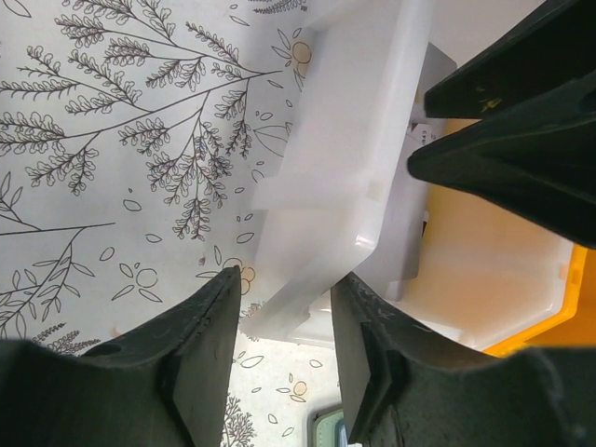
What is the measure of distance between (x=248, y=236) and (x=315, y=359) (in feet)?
0.241

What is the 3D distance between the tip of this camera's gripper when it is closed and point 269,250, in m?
0.027

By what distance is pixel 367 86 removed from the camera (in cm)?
12.9

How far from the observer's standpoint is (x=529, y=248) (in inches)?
7.15

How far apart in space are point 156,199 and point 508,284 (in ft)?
0.526

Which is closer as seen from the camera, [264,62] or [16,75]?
[16,75]

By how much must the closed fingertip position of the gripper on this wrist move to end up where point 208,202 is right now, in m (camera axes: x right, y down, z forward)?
(-0.035, -0.029, 0.022)

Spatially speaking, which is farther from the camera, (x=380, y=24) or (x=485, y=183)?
(x=485, y=183)

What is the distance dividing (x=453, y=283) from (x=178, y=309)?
0.156 m

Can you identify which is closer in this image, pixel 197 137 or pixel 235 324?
pixel 235 324

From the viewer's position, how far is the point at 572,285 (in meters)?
0.172

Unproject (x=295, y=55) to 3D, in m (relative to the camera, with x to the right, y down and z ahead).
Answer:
(-0.001, -0.080, 0.192)

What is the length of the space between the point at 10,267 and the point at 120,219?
1.54 inches

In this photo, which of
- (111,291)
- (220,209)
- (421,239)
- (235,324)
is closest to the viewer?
(235,324)

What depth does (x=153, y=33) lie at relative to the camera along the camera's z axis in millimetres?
158

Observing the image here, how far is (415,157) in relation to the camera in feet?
0.554

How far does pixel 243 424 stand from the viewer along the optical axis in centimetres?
18.2

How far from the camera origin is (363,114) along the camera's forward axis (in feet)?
0.409

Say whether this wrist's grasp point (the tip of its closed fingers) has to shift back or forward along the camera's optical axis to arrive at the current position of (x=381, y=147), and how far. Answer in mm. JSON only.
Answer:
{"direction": "back", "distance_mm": 31}

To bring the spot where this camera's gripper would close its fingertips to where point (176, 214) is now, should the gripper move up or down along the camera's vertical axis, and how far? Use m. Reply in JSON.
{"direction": "up", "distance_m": 0.024}

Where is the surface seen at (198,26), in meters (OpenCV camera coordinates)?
(-0.042, -0.083, 0.167)

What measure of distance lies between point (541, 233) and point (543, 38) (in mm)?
82

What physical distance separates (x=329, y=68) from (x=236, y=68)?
0.042 metres

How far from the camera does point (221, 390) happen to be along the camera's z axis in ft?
0.342

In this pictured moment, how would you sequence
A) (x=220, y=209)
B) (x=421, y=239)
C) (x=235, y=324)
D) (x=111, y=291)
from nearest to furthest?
1. (x=235, y=324)
2. (x=111, y=291)
3. (x=220, y=209)
4. (x=421, y=239)

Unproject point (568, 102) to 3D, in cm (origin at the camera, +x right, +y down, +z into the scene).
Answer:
(7.9, -3.5, 11.7)

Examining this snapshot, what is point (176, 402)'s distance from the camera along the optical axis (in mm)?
62
